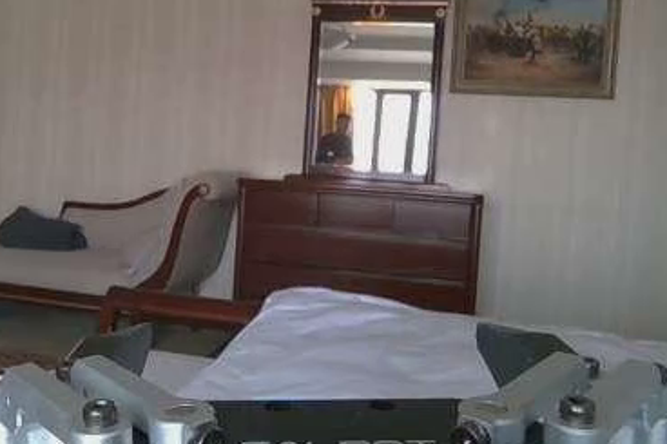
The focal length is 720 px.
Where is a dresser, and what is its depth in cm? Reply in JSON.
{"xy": [401, 241], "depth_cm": 327.1}
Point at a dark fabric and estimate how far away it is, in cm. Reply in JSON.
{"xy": [26, 229], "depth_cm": 383.4}
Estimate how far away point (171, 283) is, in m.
3.299
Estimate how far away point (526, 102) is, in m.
3.581
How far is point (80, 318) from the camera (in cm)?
388.4
